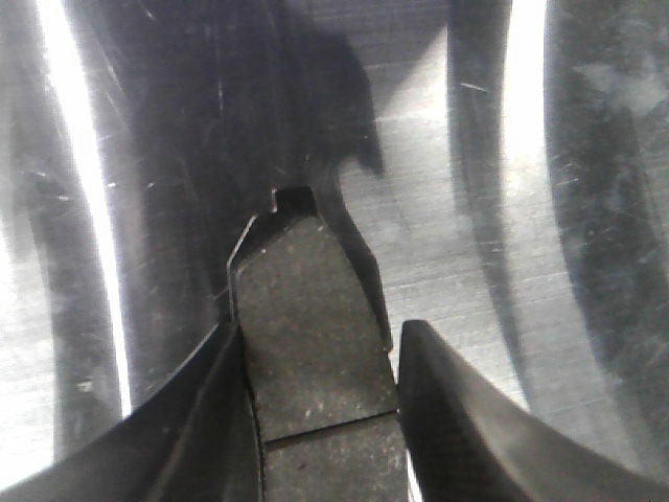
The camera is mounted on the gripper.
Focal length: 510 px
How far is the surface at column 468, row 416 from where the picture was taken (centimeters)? 7.8 cm.
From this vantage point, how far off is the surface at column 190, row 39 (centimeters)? 13.5 cm.
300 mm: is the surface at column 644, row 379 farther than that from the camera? No.
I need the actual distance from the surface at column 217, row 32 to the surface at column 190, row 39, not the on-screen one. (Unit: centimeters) 0.7 cm.
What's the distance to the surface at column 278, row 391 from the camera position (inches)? 4.2 in.
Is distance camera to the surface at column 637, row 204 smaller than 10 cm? No.
